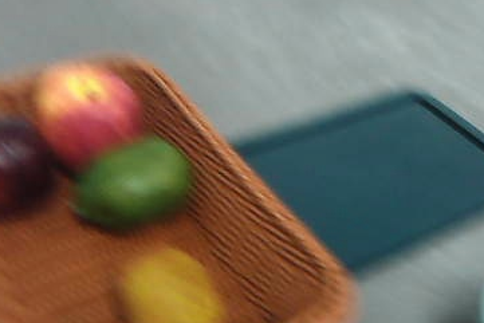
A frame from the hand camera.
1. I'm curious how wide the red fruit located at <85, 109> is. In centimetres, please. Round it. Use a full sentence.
To fit around the red fruit located at <85, 109>, the fingers should spread 7 centimetres.
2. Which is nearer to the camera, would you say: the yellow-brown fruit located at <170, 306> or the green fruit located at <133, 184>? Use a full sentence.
Of the green fruit located at <133, 184> and the yellow-brown fruit located at <170, 306>, the one nearer the lens is the yellow-brown fruit.
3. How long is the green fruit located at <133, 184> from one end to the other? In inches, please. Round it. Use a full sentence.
Measured along its longest side, the green fruit located at <133, 184> is about 3 inches.
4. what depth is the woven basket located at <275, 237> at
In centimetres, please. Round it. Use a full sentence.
The woven basket located at <275, 237> lies at roughly 37 centimetres from the camera.
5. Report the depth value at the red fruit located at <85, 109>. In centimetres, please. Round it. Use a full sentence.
The range from the camera to the red fruit located at <85, 109> is 41 centimetres.
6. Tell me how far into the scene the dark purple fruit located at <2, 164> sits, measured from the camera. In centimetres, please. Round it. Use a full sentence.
In camera coordinates, the dark purple fruit located at <2, 164> has a depth of 39 centimetres.
